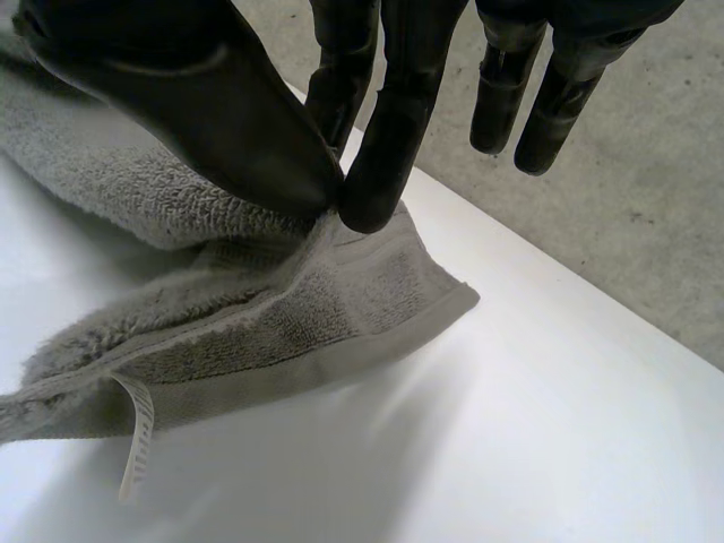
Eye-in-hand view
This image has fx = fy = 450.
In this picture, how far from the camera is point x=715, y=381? roughly 55.4 cm
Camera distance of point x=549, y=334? roughly 49.2 cm
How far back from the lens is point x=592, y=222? roughly 60.8 cm
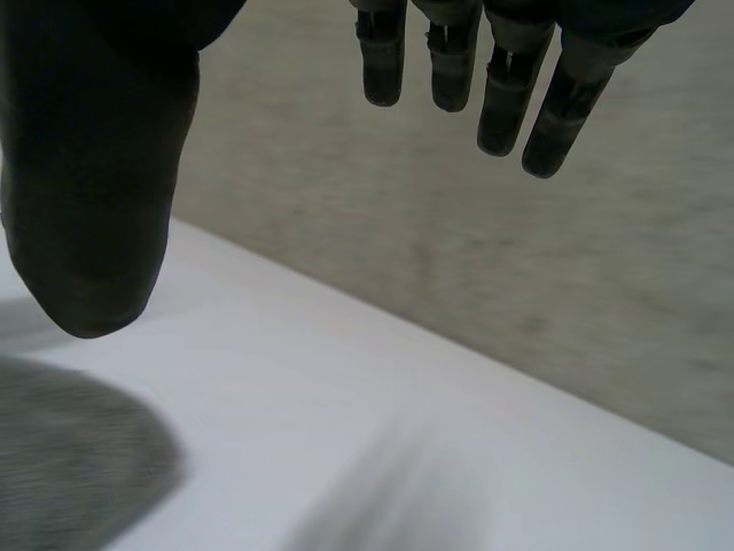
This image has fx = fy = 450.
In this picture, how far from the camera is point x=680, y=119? roughly 53.1 cm
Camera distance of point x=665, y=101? roughly 53.5 cm
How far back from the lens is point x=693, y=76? roughly 52.1 cm
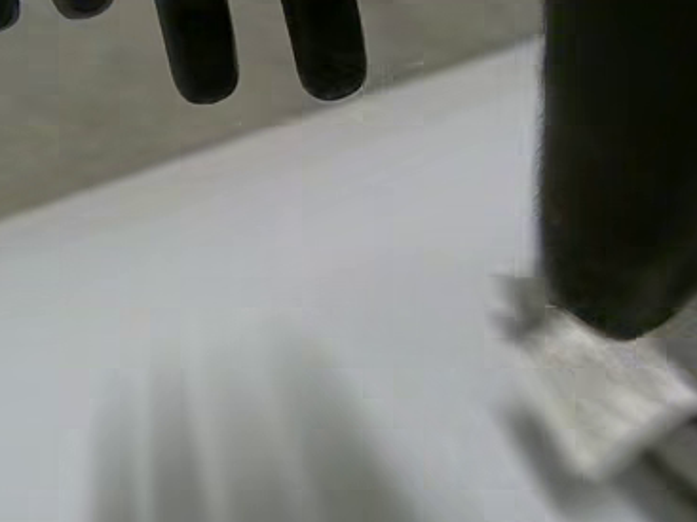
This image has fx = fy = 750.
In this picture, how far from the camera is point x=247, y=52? roughly 67.1 cm
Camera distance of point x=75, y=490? roughly 28.3 cm
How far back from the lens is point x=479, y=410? roughly 27.9 cm
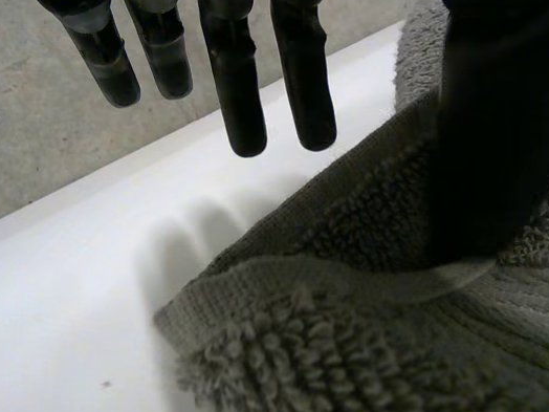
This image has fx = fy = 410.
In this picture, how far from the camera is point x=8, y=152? roughly 49.6 cm
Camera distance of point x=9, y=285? roughly 31.2 cm
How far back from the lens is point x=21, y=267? roughly 33.3 cm
